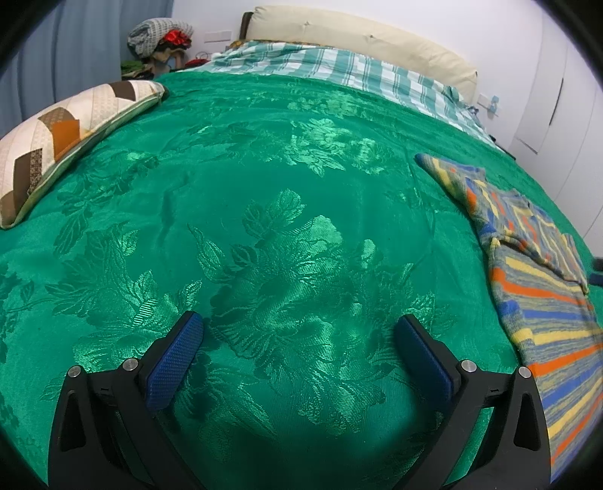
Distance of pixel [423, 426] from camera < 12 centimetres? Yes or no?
Yes
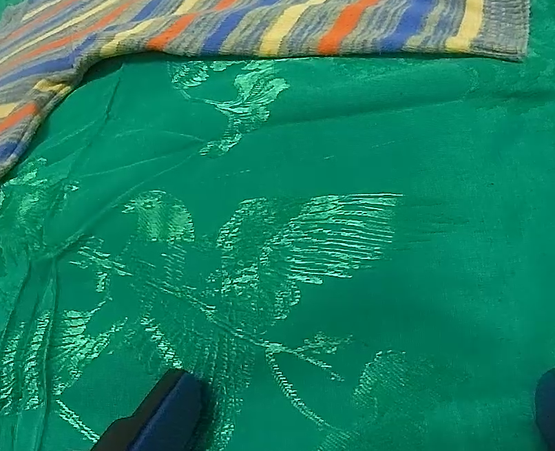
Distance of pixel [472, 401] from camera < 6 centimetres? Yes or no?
No
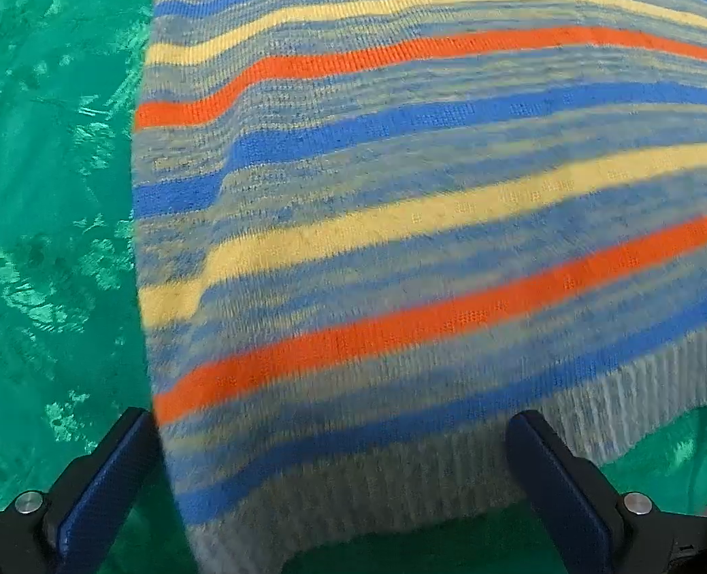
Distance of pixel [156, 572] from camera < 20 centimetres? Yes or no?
Yes
